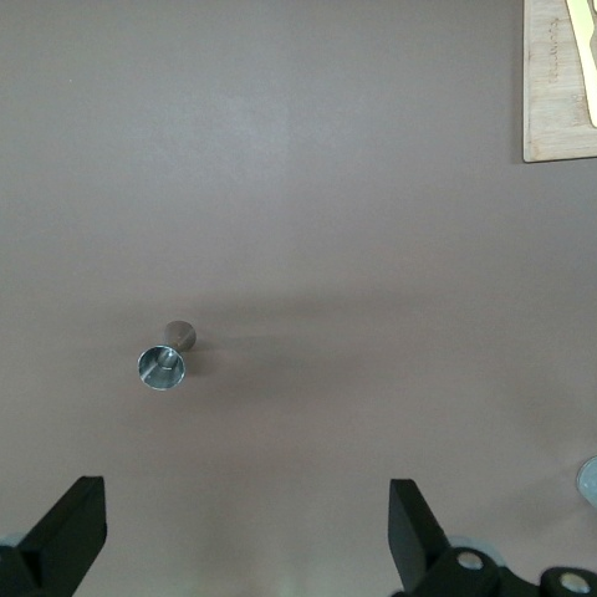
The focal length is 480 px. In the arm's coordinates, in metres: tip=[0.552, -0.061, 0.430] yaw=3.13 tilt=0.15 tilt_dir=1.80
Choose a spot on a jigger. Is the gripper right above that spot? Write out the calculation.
Jigger: at (161, 366)
Spot straight below the gripper: (258, 270)
Gap right in the image ≈ -0.104 m
Gap up in the image ≈ -0.082 m
Image right, in the arm's axes = (cos(yaw), sin(yaw)) = (cos(3.13), sin(3.13)) = (-1.000, 0.012)
Image up, in the arm's axes = (-sin(yaw), cos(yaw)) = (-0.012, -1.000)
Move = gap right · image right + gap up · image up = -0.104 · (-1.000, 0.012) + (-0.082) · (-0.012, -1.000) = (0.105, 0.081) m
New position = tip + move = (0.552, -0.061) + (0.105, 0.081) = (0.657, 0.020) m
Length of the move = √(0.105² + 0.081²) = 0.133 m
Lined up (within 0.02 m)? 0.133 ≥ 0.02, so no
